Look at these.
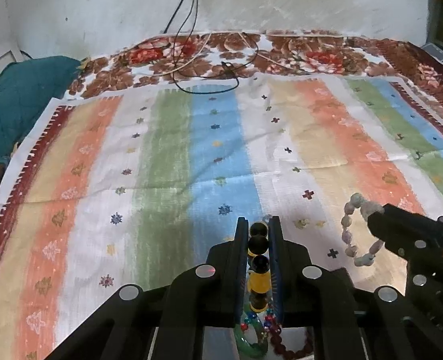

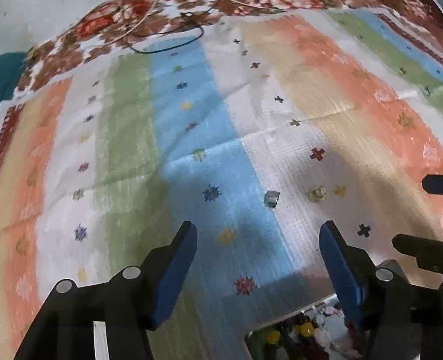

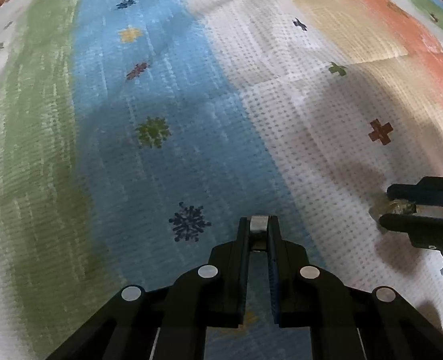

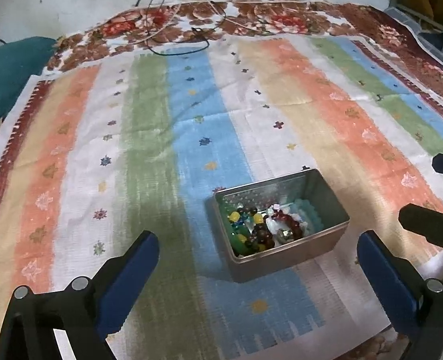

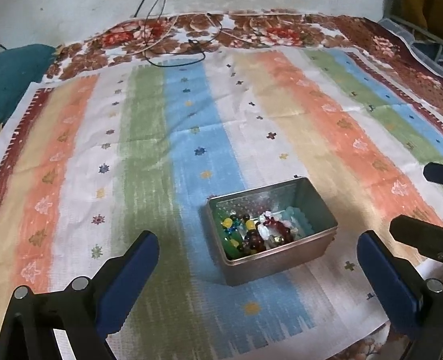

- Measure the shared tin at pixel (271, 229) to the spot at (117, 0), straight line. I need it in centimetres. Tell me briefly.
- Approximately 103.5cm.
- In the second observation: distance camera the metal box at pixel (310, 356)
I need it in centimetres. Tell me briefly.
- Somewhere near 17.0cm.
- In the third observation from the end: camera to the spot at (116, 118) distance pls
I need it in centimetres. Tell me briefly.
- About 14.7cm.
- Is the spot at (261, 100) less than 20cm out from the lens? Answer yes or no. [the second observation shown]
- no
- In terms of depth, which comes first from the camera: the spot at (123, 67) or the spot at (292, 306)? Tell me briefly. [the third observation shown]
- It looks like the spot at (292, 306) is nearer.
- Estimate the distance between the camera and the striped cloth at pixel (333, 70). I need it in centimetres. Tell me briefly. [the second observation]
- It's 38.7cm away.
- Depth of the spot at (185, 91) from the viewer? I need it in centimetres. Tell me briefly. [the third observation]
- Close to 15.1cm.
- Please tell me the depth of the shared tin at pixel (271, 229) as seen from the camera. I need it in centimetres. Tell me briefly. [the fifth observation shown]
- About 32.8cm.
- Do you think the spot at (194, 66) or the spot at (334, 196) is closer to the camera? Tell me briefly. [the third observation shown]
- The spot at (334, 196) sits closer.
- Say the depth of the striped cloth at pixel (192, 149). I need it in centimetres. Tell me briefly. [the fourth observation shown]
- Close to 41.3cm.
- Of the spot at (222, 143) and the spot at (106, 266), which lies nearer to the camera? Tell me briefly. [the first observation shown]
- I'd say the spot at (106, 266).
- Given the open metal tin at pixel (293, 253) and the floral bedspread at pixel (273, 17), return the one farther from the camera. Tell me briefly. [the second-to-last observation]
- The farther one is the floral bedspread.
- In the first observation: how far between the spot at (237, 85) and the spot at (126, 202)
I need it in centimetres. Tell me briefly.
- It comes to 45.6cm.
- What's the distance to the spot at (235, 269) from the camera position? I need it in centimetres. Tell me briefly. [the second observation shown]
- Roughly 23.6cm from the viewpoint.
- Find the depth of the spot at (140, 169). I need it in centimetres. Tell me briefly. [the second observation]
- 32.1cm or so.
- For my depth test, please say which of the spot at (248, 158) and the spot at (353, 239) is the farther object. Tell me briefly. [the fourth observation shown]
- The spot at (248, 158) is more distant.
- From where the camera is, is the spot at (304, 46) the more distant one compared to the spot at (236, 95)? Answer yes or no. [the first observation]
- yes
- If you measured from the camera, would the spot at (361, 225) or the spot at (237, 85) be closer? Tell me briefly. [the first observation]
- The spot at (361, 225) is closer to the camera.
